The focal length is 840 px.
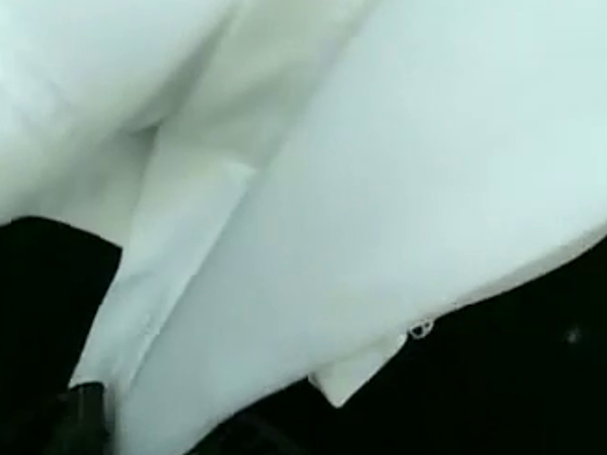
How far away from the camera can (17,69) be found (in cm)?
10.3

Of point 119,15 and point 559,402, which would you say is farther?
point 559,402

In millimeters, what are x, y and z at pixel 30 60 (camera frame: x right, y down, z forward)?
(-34, -21, 103)

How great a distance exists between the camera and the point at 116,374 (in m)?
0.124

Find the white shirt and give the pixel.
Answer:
[431,136]

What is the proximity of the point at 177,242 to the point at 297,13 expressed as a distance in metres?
0.034

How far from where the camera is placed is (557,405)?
16.6cm

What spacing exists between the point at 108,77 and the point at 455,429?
0.098 m

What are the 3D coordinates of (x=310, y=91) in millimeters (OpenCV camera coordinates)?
(1, -18, 114)

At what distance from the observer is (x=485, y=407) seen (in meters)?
0.163

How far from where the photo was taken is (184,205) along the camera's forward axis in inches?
4.61

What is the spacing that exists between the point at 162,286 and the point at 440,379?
0.062 m

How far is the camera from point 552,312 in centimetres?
15.4

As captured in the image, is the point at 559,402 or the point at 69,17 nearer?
the point at 69,17

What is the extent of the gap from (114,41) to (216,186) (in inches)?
0.95

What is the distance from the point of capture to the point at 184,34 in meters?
0.106

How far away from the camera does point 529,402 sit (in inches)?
6.45
